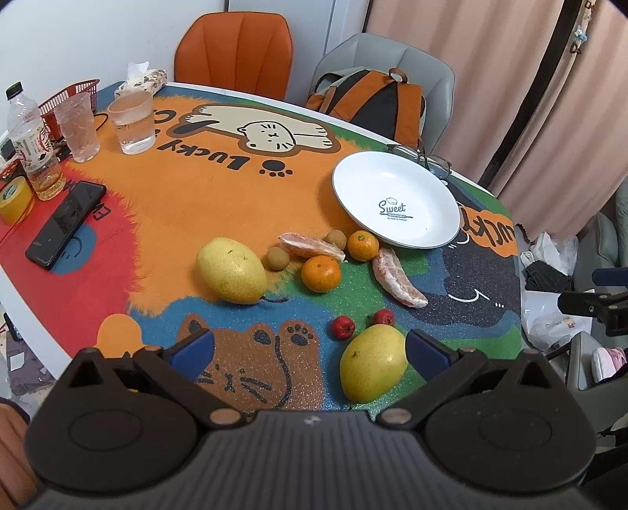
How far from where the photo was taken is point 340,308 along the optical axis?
331 mm

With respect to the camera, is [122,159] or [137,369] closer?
[137,369]

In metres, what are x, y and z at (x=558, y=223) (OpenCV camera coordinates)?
(1.668, -0.258, 1.427)

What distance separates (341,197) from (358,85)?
0.577 meters

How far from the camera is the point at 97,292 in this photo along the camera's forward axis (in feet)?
0.944

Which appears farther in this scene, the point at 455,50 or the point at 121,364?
the point at 455,50

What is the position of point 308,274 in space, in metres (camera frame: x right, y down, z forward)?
(-0.002, 0.014, 0.316)

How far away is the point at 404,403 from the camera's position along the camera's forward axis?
0.213 ft

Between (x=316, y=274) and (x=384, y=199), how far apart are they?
0.204 meters

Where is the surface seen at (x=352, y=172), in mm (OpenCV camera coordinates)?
(65, -138, 438)

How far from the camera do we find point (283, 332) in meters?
0.305

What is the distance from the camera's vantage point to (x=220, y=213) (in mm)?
387

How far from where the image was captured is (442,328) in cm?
33.4

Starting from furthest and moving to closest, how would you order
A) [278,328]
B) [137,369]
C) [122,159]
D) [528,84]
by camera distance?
[528,84], [122,159], [278,328], [137,369]

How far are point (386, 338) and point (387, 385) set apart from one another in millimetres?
44

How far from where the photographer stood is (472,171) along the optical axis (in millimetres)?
1513

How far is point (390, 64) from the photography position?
30.87 inches

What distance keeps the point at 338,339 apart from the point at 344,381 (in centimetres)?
6.1

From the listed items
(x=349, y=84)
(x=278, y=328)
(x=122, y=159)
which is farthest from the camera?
(x=349, y=84)

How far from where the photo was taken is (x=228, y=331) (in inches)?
11.63

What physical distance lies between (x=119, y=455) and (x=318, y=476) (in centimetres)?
4.0

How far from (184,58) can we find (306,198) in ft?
3.169
